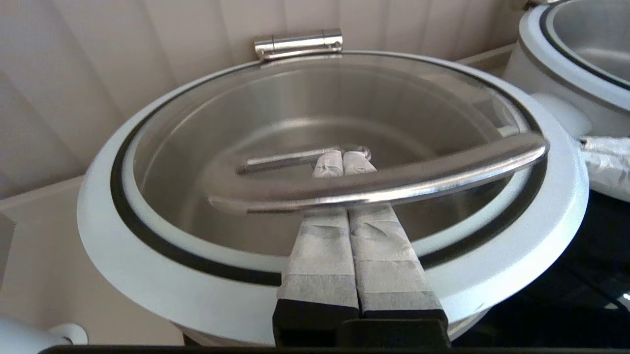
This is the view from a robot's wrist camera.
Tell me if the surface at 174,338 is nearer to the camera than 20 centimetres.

no

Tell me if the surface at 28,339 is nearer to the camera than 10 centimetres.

no

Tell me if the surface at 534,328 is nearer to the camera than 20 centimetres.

no

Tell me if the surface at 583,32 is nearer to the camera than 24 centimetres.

no

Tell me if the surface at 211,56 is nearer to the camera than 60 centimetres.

yes

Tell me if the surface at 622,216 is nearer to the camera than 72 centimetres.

yes

